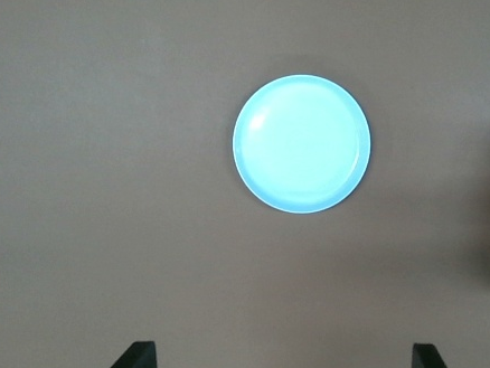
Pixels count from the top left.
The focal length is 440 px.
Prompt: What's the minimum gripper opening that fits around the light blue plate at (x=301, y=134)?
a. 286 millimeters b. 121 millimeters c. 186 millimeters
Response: c

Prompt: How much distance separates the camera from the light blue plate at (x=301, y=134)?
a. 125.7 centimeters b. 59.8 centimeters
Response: b

